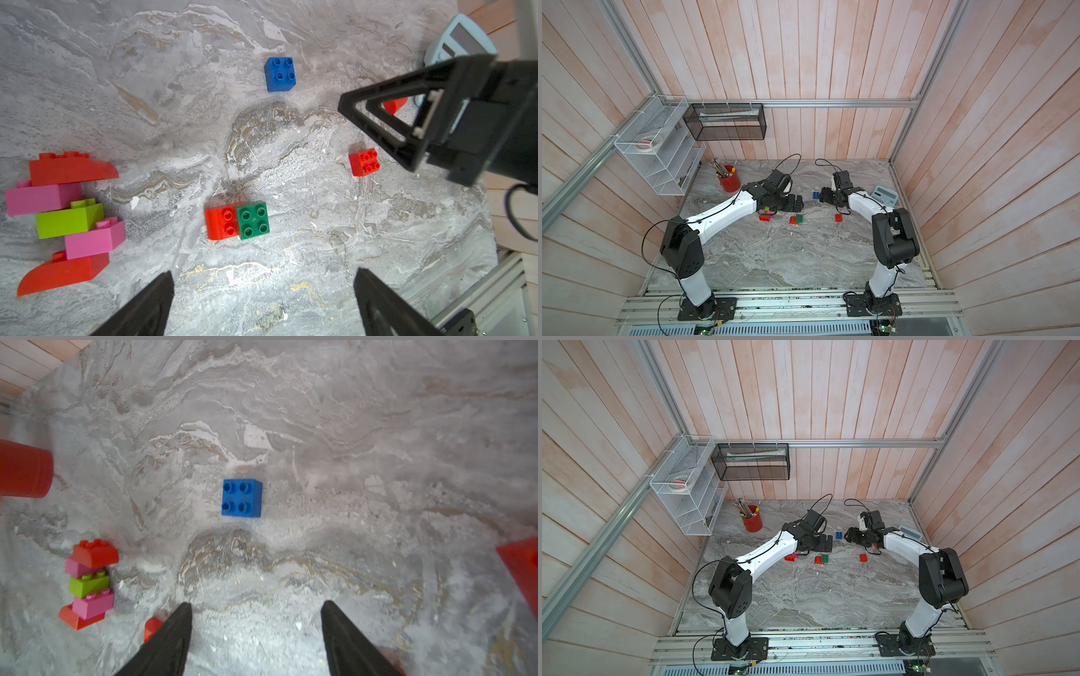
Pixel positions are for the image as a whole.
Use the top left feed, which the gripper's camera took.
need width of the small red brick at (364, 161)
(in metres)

I'd estimate 0.038 m.

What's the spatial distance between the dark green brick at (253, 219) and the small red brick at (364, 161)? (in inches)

It comes to 7.1 in.

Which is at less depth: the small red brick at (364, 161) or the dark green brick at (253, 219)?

The nearer one is the dark green brick.

